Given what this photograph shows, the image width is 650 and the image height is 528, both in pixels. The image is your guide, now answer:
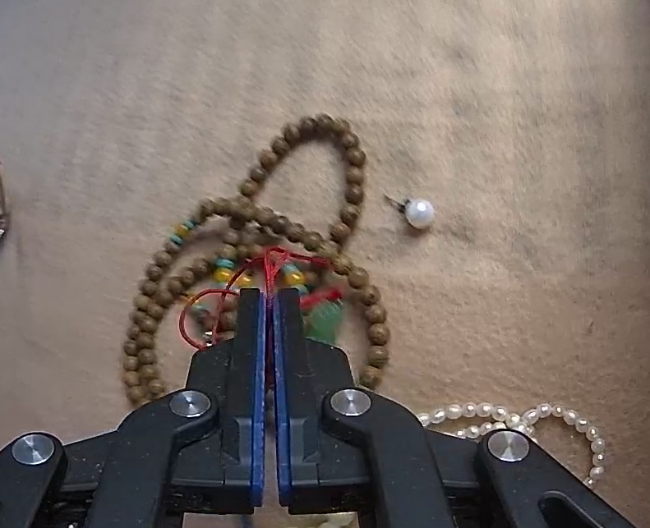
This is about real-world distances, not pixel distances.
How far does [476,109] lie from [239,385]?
0.394 feet

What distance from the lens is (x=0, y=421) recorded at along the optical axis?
22.2 cm

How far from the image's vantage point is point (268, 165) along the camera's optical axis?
7.20 inches

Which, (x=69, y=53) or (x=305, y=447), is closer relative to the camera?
(x=305, y=447)

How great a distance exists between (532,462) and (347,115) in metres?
0.139

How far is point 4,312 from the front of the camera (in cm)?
23.3

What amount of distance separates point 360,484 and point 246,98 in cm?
16.3

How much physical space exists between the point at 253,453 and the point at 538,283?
102 mm

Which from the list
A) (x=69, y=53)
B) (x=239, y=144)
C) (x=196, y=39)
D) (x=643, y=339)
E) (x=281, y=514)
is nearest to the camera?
(x=643, y=339)

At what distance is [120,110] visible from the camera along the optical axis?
0.225 meters

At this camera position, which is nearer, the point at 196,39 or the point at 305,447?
the point at 305,447

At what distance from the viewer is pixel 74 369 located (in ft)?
0.676

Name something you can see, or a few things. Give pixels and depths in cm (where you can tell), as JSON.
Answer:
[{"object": "pearl string", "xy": [525, 420]}, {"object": "wooden bead strands", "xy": [254, 252]}, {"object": "pearl earring", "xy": [416, 213], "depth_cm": 15.7}]

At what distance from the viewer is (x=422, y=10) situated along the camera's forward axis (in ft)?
0.567

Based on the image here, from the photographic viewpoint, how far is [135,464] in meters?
0.067

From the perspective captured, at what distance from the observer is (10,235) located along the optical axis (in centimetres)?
24.3

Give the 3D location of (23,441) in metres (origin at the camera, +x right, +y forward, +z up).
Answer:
(-0.046, 0.067, -0.031)

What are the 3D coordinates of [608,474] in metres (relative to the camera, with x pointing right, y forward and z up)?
(0.084, 0.124, -0.065)
